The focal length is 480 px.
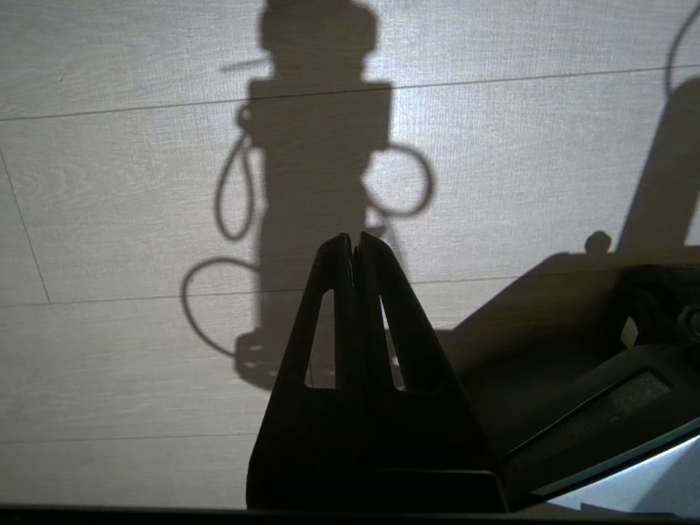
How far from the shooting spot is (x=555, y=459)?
328 mm

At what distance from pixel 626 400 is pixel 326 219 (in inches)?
11.40

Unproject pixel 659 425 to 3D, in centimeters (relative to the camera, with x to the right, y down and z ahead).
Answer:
(18.2, 9.7, 29.5)

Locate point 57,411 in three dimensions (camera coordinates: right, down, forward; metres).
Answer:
(-0.368, 0.187, 0.564)

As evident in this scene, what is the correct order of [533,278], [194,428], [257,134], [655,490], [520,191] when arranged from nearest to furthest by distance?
[655,490]
[257,134]
[520,191]
[533,278]
[194,428]

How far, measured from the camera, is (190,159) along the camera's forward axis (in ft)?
1.47

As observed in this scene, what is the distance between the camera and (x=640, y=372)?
33.3cm

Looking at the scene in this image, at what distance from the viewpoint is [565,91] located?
445 mm

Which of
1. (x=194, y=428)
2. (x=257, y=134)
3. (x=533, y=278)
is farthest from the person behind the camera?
(x=194, y=428)

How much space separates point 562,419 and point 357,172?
0.27 metres

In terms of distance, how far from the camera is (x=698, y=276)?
43.6 centimetres

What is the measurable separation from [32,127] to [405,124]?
35.3 cm

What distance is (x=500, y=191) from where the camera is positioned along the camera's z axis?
1.568 ft

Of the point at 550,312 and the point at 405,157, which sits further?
the point at 550,312

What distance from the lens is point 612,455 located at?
0.988 ft

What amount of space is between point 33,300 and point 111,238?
0.13 m

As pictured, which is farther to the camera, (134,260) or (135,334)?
(135,334)

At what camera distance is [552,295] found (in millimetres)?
525

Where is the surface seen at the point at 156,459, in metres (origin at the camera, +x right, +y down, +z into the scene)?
(-0.254, 0.257, 0.600)

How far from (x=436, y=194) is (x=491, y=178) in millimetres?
54

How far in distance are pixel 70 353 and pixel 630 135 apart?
0.63 m

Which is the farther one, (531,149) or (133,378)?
(133,378)

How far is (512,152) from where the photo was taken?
464mm
